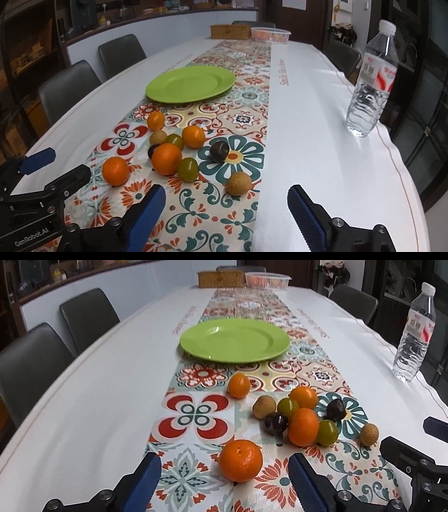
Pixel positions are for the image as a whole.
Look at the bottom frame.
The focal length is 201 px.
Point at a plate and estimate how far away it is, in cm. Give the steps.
Pixel: (235, 339)
Opposite edges: (178, 341), (290, 341)
Size in pixels = 290 - 178 = 112 px
Real size ≈ 21.6 cm
Depth = focal length × real size / size in pixels = 201 × 21.6 / 112 = 38.8 cm
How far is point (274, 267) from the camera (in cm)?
197.7
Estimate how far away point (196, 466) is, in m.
0.195
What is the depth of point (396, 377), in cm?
31.4
